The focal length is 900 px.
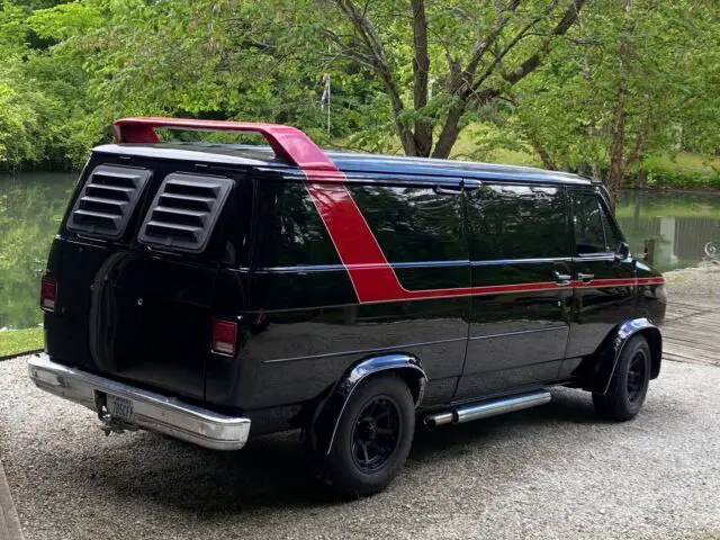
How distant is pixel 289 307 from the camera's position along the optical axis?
4.85 m

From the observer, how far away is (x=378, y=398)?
542cm

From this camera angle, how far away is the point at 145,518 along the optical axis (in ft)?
16.0

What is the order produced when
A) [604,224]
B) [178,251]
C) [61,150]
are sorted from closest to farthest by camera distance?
1. [178,251]
2. [604,224]
3. [61,150]

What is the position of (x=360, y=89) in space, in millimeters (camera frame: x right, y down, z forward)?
(9, -2973, 14852)

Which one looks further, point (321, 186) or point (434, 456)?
point (434, 456)

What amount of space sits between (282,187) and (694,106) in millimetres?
10992

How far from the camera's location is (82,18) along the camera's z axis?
3234 centimetres

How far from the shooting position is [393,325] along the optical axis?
18.0 feet

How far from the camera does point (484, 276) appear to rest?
20.2 ft

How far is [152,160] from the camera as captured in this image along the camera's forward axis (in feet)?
17.3

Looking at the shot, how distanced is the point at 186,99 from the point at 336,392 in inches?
335

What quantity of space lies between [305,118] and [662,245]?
17.7 m

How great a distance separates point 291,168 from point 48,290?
70.3 inches

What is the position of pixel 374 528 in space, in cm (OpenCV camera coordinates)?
(8, 142, 495)

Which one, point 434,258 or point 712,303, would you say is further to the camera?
point 712,303

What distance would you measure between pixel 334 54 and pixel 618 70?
13.0 ft

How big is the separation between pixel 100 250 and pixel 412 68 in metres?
8.92

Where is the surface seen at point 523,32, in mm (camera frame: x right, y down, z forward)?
(2202, -3201, 12133)

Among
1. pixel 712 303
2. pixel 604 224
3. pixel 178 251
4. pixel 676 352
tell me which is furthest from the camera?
pixel 712 303

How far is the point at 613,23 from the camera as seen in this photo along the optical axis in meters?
11.9

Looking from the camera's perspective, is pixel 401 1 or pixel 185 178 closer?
pixel 185 178

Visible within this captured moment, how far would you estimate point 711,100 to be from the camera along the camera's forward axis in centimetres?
1427
